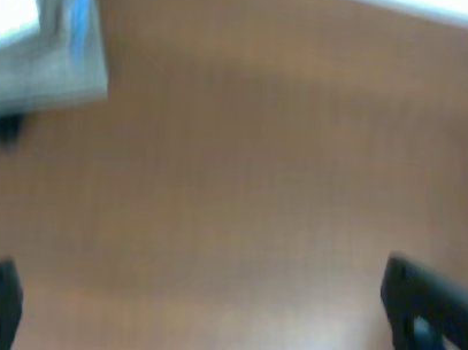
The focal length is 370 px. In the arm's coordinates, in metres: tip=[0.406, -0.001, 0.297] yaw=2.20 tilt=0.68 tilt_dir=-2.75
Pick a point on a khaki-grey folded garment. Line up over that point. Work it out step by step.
Khaki-grey folded garment: at (54, 68)
Going straight down, the gripper lands at: (147, 234)
Error right in the image ≈ -0.099 m
Error up in the image ≈ 0.163 m
Image right, in the arm's axes = (cos(yaw), sin(yaw)) = (cos(2.20), sin(2.20)) = (-0.589, 0.808)
Image up, in the arm's axes = (-sin(yaw), cos(yaw)) = (-0.808, -0.589)
Move = error right * image right + error up * image up = -0.099 * (-0.589, 0.808) + 0.163 * (-0.808, -0.589) = (-0.073, -0.176) m
Target = tip + move = (0.406, -0.001) + (-0.073, -0.176) = (0.333, -0.177) m
Length of the move = sqrt((-0.073)^2 + (-0.176)^2) = 0.191 m
Lined up to begin with (within 0.02 m)? 0.191 >= 0.02, so no
